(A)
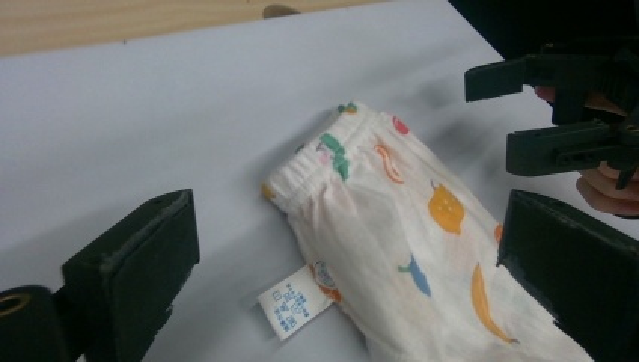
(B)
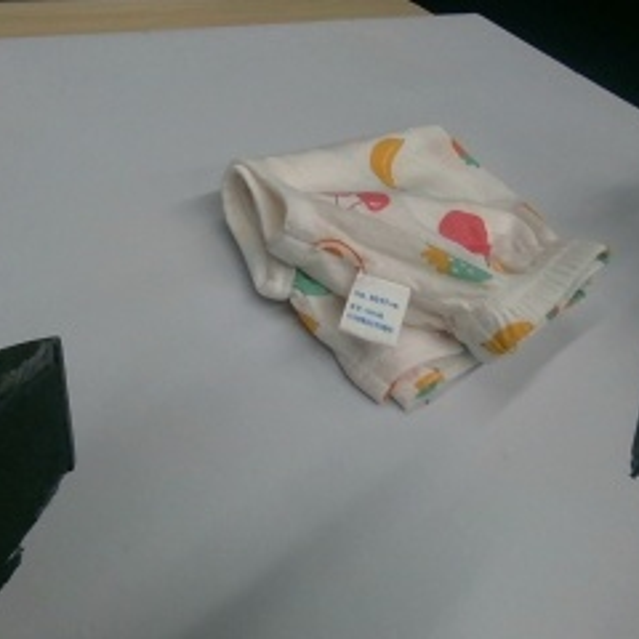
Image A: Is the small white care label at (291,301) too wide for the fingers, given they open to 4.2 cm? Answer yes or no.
no
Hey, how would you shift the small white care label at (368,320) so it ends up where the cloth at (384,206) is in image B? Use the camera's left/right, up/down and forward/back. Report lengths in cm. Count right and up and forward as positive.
[1.3, 5.0, 5.2]
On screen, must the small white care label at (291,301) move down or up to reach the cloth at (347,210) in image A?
up
